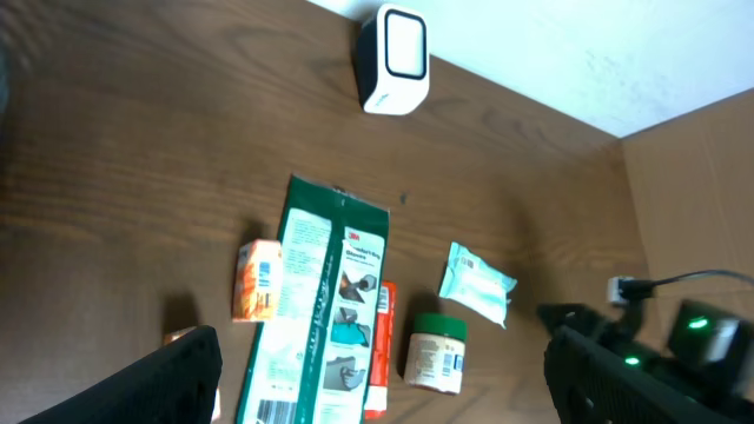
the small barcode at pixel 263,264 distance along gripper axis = 0.229 m
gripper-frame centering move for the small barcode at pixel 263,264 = Left 0.109 m / down 0.129 m
